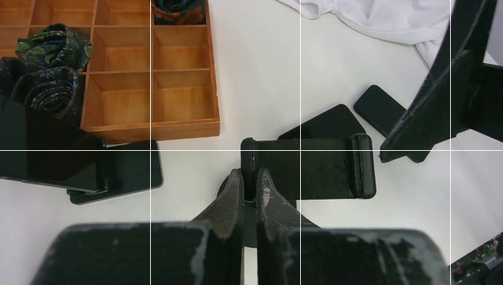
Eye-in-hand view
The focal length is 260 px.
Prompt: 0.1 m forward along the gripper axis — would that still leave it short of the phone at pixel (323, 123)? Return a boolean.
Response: True

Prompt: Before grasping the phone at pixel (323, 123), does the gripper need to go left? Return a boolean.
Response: False

